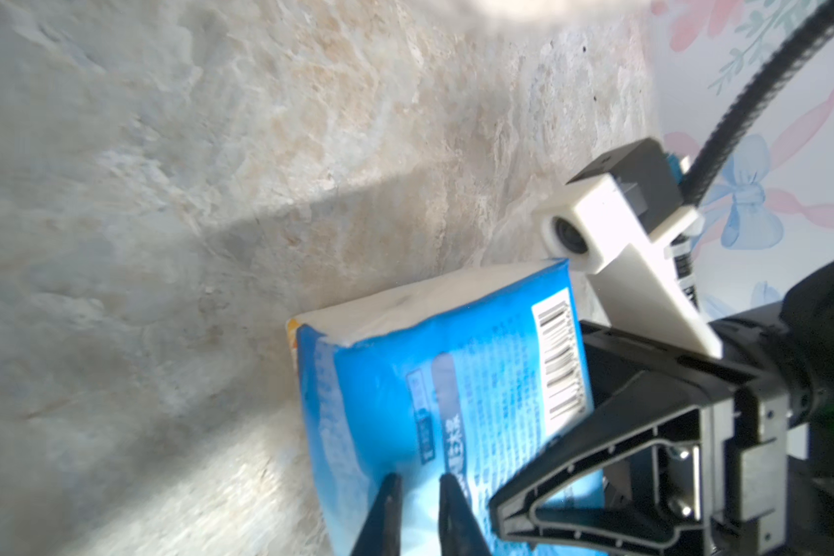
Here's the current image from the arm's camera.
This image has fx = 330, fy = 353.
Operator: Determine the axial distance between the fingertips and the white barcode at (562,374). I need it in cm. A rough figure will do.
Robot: 3 centimeters
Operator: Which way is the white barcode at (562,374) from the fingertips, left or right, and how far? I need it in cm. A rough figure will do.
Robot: 5 centimeters right
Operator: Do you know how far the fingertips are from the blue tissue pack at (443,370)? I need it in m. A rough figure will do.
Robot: 0.03 meters
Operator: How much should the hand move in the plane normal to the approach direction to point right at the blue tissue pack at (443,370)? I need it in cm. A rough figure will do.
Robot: 1 centimeter right, 3 centimeters up
